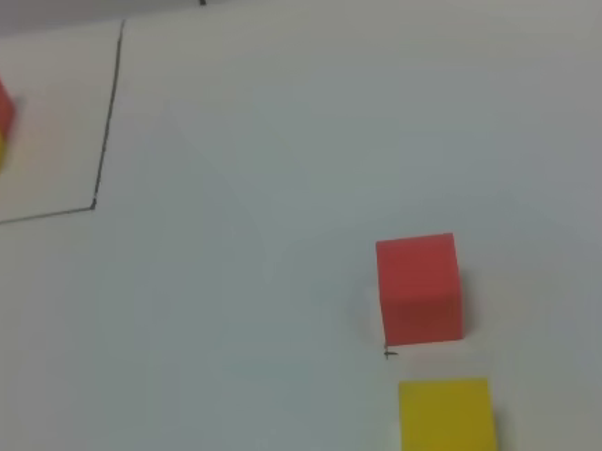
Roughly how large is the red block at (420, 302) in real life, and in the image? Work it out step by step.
Physical size ~ 5.5 cm
Edge pixels: (414, 237), (425, 342)
Size in the image = sqrt((425 - 414)**2 + (342 - 237)**2) = 106 px
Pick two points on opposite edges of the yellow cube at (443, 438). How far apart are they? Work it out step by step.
Physical size ~ 3.9 cm
Edge pixels: (402, 440), (495, 436)
Size in the image = sqrt((495 - 402)**2 + (440 - 436)**2) = 93 px
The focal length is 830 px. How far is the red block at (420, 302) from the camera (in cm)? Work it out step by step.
Depth = focal length * physical size / size in the image = 830 * 5.5 / 106 = 43.1 cm
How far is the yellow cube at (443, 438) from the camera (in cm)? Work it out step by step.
Depth = focal length * physical size / size in the image = 830 * 3.9 / 93 = 34.8 cm
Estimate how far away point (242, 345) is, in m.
0.452
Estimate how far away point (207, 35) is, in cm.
66.0
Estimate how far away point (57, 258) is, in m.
0.523
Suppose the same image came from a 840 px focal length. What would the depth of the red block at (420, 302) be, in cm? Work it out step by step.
Depth = focal length * physical size / size in the image = 840 * 5.5 / 106 = 43.6 cm
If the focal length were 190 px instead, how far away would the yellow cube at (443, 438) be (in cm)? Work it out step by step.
Depth = focal length * physical size / size in the image = 190 * 3.9 / 93 = 8.0 cm
